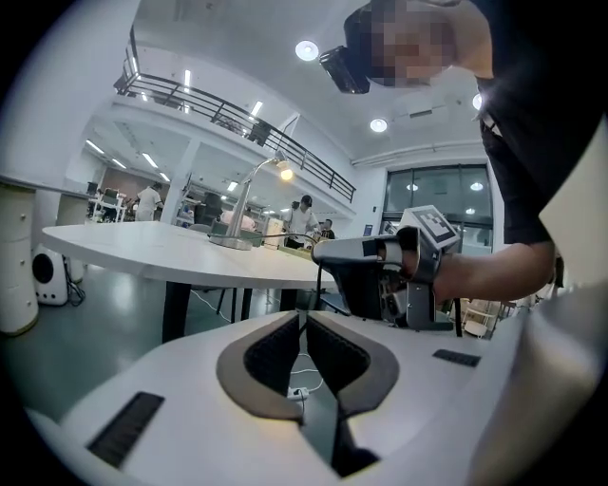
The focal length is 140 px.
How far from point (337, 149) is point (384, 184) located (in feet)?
7.08

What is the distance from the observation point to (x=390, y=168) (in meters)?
4.52

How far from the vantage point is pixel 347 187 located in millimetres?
5193

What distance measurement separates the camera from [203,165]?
129.63 inches

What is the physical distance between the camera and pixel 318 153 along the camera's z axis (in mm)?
4248

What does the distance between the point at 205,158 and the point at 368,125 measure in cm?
515.7

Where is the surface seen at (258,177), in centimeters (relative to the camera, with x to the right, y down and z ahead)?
(-123.7, -179.2, 363.6)

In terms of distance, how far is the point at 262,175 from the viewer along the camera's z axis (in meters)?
3.42

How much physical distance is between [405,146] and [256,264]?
6.03 meters

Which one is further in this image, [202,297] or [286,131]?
[286,131]

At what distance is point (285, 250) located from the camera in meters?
2.22

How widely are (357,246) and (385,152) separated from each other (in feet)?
19.95

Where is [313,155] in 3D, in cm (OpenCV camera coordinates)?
(26.5, -270.2, 399.2)

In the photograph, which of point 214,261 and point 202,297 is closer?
point 214,261

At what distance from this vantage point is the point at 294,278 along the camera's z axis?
0.24 metres

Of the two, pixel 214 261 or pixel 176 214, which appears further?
pixel 176 214

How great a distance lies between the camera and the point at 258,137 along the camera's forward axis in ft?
10.27

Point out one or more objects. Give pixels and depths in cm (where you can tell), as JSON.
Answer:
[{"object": "table", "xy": [142, 255]}, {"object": "lamp", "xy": [236, 220], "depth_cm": 46.4}]
